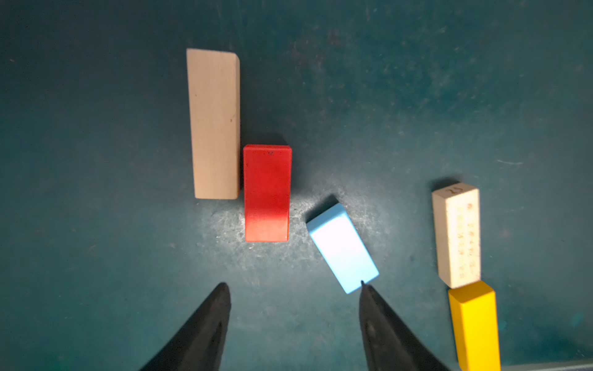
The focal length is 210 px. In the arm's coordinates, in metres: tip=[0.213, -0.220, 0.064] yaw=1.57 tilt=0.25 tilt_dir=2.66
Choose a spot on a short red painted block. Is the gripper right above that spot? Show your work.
Short red painted block: pixel (267, 193)
Going straight down, the gripper lands at: (285, 238)
Offset right in the image ≈ -0.011 m
Offset up in the image ≈ 0.037 m
Image right, in the arm's axes = (cos(yaw), sin(yaw)) = (cos(1.57), sin(1.57)) = (0.001, 1.000)
Image up, in the arm's axes = (-sin(yaw), cos(yaw)) = (-1.000, 0.001)
Move = offset right · image right + offset up · image up = -0.011 · (0.001, 1.000) + 0.037 · (-1.000, 0.001) = (-0.037, -0.011) m
Goal = tip + move = (0.213, -0.220) + (-0.037, -0.011) = (0.176, -0.231) m
Distance to move = √((-0.037)² + (-0.011)²) = 0.039 m
Lined up (within 0.02 m)? 0.039 ≥ 0.02, so no
